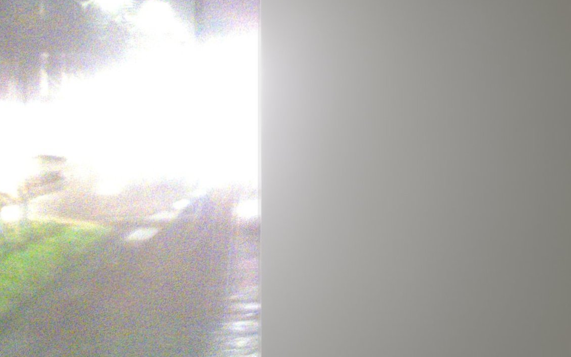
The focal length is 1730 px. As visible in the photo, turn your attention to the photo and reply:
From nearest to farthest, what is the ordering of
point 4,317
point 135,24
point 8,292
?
1. point 4,317
2. point 8,292
3. point 135,24

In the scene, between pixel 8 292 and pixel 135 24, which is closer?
pixel 8 292

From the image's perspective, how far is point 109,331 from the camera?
11877 mm

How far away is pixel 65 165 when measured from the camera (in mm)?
18728

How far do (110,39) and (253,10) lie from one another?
11.6 feet

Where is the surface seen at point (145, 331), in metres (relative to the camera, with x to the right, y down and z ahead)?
(-0.97, 1.05, 12.04)

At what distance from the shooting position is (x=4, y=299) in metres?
12.1

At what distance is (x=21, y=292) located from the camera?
12631mm

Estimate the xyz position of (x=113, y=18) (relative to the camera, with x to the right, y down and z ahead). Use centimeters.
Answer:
(-417, -384, 4193)

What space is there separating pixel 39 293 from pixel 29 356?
198 cm

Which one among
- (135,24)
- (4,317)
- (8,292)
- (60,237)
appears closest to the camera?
(4,317)

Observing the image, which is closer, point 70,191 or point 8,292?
point 8,292

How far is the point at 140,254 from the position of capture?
1764 cm

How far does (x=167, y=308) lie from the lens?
1308cm

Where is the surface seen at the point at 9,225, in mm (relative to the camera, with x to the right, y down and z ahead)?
(-2588, 437, 16332)

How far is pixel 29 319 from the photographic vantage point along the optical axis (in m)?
11.9

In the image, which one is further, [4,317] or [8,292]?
[8,292]

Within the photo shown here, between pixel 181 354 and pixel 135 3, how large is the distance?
104ft

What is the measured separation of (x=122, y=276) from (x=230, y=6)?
26.8 metres

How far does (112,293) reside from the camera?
46.2 feet

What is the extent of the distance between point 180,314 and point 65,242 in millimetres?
3709

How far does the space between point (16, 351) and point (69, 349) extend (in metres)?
0.37

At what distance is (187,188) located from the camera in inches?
1659
